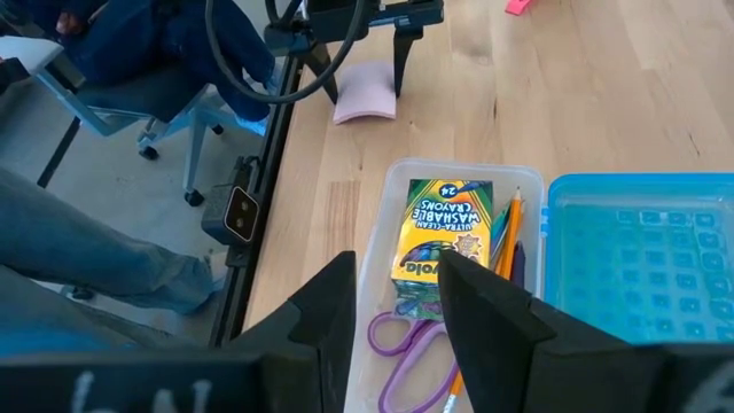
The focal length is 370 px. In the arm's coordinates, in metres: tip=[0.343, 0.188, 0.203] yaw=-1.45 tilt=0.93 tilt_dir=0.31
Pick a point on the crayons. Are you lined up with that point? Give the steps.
Crayons: at (442, 224)
Where the gripper would land if lowered straight down: (443, 368)
Gap right in the picture: about 0.012 m
Gap up in the picture: about 0.101 m
Picture right, in the arm's axes = (cos(yaw), sin(yaw)) = (cos(-1.45), sin(-1.45)) = (0.121, -0.993)
Picture up, in the arm's axes = (-sin(yaw), cos(yaw)) = (0.993, 0.121)
Move = gap right * picture right + gap up * picture up = 0.012 * (0.121, -0.993) + 0.101 * (0.993, 0.121) = (0.102, 0.000) m
New position = tip + move = (0.343, 0.188) + (0.102, 0.000) = (0.445, 0.188) m
Length of the move = sqrt(0.102^2 + 0.000^2) = 0.102 m
Lined up (within 0.02 m)? 0.102 >= 0.02, so no
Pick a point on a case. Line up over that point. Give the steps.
Case: at (379, 231)
Where the gripper would land if lowered straight down: (443, 368)
Gap right in the picture: about -0.045 m
Gap up in the picture: about 0.116 m
Picture right, in the arm's axes = (cos(yaw), sin(yaw)) = (cos(-1.45), sin(-1.45)) = (0.121, -0.993)
Picture up, in the arm's axes = (-sin(yaw), cos(yaw)) = (0.993, 0.121)
Move = gap right * picture right + gap up * picture up = -0.045 * (0.121, -0.993) + 0.116 * (0.993, 0.121) = (0.110, 0.059) m
New position = tip + move = (0.343, 0.188) + (0.110, 0.059) = (0.453, 0.247) m
Length of the move = sqrt(0.110^2 + 0.059^2) = 0.125 m
Lined up before moving (within 0.02 m)? 0.125 >= 0.02, so no
